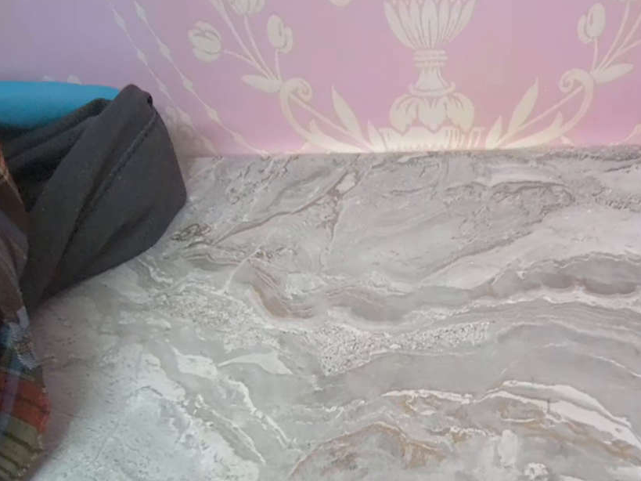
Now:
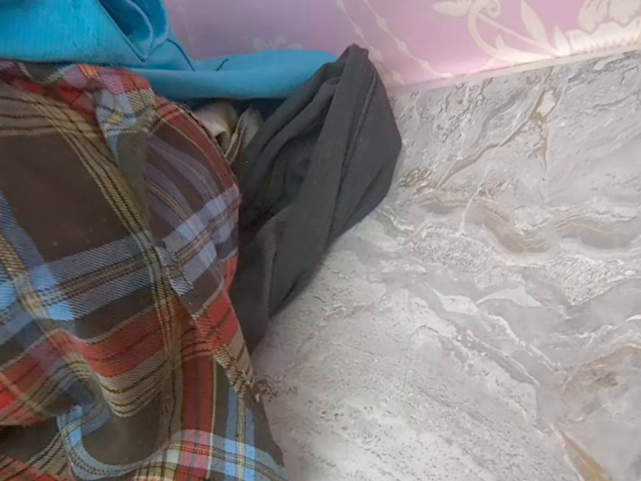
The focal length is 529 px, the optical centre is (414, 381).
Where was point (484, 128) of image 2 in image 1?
[279, 197]
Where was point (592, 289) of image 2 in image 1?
[351, 360]
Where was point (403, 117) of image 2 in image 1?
[198, 176]
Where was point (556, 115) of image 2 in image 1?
[354, 194]
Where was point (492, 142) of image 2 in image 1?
[283, 209]
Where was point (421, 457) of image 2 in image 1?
out of view
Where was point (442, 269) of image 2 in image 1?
[190, 326]
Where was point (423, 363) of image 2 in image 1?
[132, 430]
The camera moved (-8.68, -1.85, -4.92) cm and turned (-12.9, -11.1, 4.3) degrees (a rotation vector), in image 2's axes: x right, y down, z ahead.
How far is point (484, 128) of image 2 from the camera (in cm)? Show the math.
In image 1: (279, 197)
Lens distortion: small, but non-square pixels can throw off triangulation
Depth by eye ≈ 38.6 cm
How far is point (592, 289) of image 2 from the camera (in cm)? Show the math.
In image 1: (351, 360)
Lens distortion: small
Corrected for the turn = (351, 360) rotated by (12.9, 11.1, -4.3) degrees = (448, 239)
Parallax in x = 448 - 592 = -144 px
Pixels from centre = 448 - 414 = 34 px
Depth = (focal length × move right - pixels from centre × move ahead) / parallax = (529 × (-8.68) - 34 × (-4.92)) / (-144) = (-4591.72 - (-167.28)) / (-144) = -4424.44 / (-144) = 30.7 cm
